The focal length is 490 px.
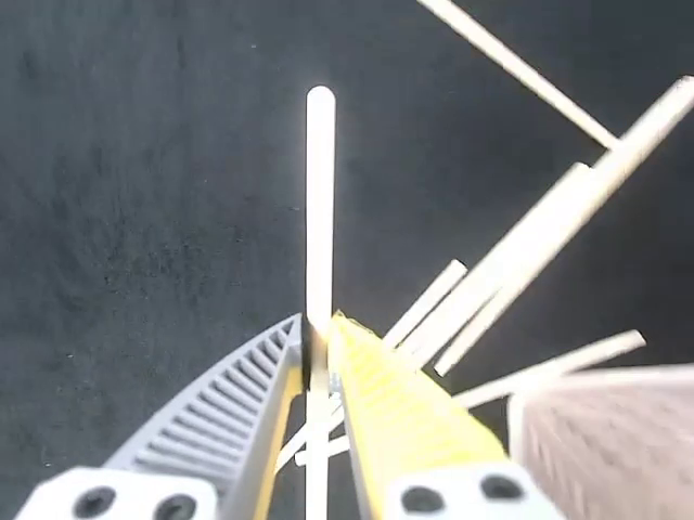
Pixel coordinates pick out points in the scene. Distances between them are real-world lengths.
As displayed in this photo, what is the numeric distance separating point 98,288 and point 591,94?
0.874ft

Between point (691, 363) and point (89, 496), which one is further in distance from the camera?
point (691, 363)

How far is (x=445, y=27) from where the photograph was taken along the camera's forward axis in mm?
239

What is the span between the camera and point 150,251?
0.254 m

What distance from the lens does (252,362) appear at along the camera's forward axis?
4.51 inches

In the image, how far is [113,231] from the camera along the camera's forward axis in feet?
0.833

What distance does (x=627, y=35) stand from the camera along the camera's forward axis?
0.239m

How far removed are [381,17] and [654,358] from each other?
0.221 m

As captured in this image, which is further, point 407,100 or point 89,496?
point 407,100

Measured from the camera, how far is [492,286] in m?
0.252

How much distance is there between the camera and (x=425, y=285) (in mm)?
252

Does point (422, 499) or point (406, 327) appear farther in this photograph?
point (406, 327)

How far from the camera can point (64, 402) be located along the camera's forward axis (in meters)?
0.263

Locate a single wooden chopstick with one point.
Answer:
(319, 195)

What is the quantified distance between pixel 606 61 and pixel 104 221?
0.859ft

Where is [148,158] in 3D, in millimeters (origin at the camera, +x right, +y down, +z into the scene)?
(-94, -48, 249)

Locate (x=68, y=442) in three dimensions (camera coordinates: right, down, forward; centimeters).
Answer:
(-14.3, 10.1, 26.5)
